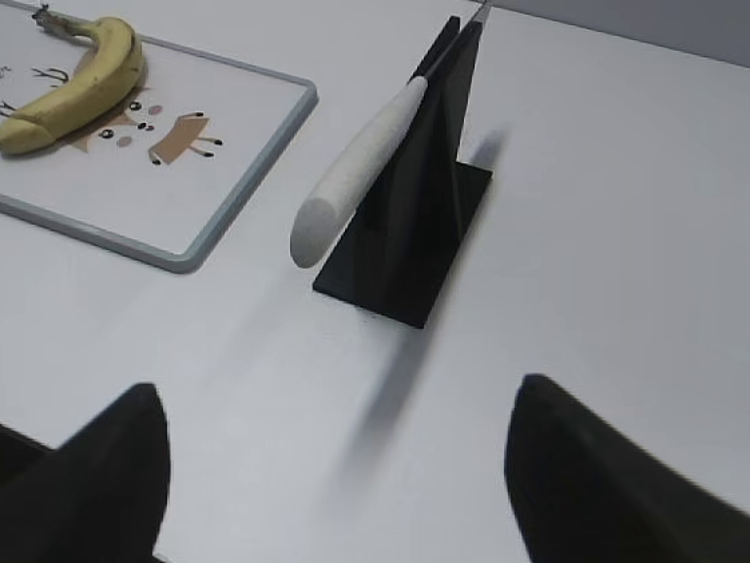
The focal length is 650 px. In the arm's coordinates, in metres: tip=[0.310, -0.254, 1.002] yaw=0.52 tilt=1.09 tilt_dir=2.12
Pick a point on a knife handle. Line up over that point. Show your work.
Knife handle: at (352, 166)
Where the gripper would land: below the image
Gap right in the image ≈ 0.004 m
Gap up in the image ≈ 0.170 m
Image right, in the arm's axes = (cos(yaw), sin(yaw)) = (cos(0.52), sin(0.52)) = (0.868, 0.497)
Image up, in the arm's axes = (-sin(yaw), cos(yaw)) = (-0.497, 0.868)
Move = gap right · image right + gap up · image up = 0.004 · (0.868, 0.497) + 0.170 · (-0.497, 0.868) = (-0.081, 0.150) m
Goal = tip + move = (0.310, -0.254) + (-0.081, 0.150) = (0.229, -0.104) m
Length of the move = √((-0.081)² + 0.150²) = 0.170 m
Lined up to begin with (within 0.02 m)? 0.170 ≥ 0.02, so no
